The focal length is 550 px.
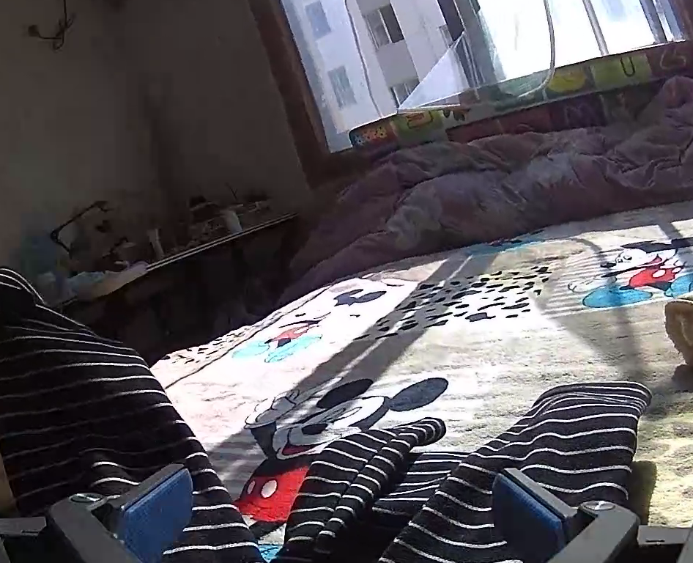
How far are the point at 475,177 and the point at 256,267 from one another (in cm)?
101.5

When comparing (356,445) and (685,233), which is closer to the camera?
(356,445)

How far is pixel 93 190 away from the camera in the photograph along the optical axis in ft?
6.634

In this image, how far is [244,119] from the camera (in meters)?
2.110

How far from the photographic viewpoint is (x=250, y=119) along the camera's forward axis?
2.096 meters

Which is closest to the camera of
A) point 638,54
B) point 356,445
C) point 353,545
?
point 353,545

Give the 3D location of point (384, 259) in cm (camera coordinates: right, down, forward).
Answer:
(10.0, -6.0, 145.7)

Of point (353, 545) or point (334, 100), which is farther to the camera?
point (334, 100)

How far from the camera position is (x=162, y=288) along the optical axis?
208.6 cm

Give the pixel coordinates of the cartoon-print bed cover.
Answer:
[496, 319]

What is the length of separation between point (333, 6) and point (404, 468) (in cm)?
193.1

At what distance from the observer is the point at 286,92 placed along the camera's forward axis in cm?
199.7

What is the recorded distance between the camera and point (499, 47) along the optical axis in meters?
1.608

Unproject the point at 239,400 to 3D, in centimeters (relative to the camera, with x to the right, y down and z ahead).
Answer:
(-13.3, 14.6, 65.8)

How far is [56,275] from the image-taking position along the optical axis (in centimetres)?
160.1

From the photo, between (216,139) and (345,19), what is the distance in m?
0.735

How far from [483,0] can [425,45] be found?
265 mm

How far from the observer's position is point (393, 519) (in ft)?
0.906
